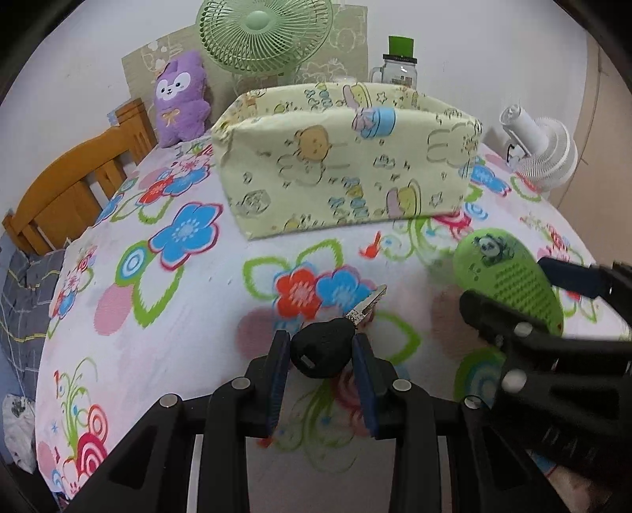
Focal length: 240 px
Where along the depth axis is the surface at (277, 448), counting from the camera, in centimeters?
Estimated at 10.4 cm.
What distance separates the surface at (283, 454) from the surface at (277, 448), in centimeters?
Close to 0.4 cm.
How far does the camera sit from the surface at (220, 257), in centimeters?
That's 18.8 cm.
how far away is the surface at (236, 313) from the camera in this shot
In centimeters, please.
The depth is 15.6 cm.
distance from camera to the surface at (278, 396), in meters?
About 0.082 m from the camera.
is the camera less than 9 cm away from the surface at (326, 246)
no
